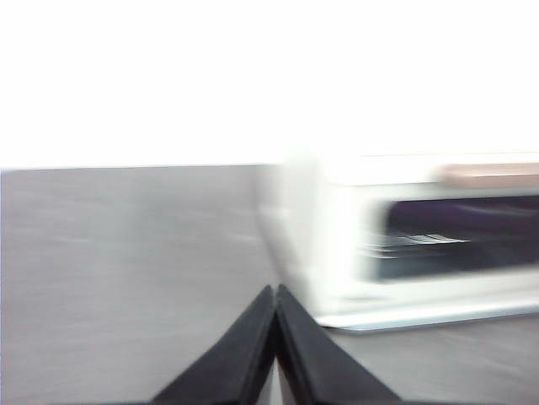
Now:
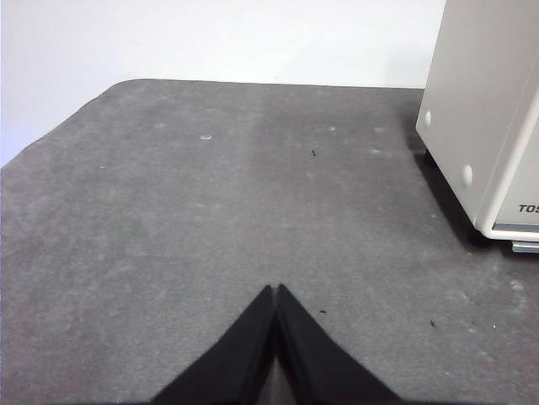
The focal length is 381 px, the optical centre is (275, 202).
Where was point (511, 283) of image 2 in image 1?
hidden
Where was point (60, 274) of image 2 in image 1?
out of view
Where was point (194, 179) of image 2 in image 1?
[63, 293]
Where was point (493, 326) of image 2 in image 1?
out of view
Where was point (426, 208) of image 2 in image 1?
hidden
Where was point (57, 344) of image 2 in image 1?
out of view
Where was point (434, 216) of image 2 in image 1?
hidden
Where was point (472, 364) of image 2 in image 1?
out of view
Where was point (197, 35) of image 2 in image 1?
[65, 126]
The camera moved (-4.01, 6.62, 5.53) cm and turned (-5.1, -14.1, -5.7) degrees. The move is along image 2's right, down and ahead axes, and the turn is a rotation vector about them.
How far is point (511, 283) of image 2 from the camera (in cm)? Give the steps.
Match in image 1: hidden, so can't triangulate
Depth by eye ≈ 29.4 cm
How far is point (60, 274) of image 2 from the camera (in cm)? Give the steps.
Match in image 1: out of view, so can't triangulate
Depth by eye ≈ 29.2 cm
